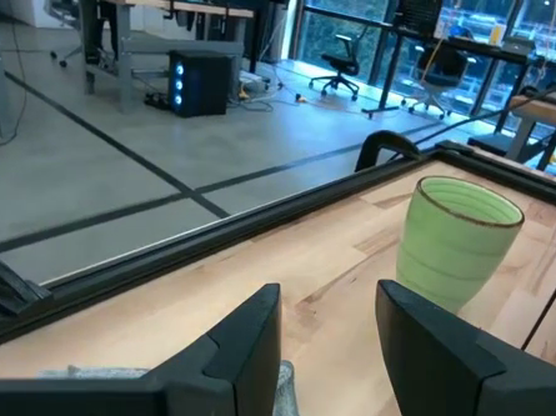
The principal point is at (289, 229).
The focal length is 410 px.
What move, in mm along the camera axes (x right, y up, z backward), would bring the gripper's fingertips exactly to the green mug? [120, 25, -191]
